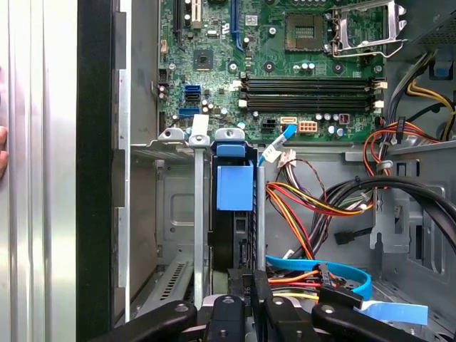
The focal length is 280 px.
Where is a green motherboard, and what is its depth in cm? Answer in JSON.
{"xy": [239, 64], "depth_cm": 30.5}
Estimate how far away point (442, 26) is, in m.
0.243
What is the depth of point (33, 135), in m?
0.324
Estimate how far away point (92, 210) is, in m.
0.149
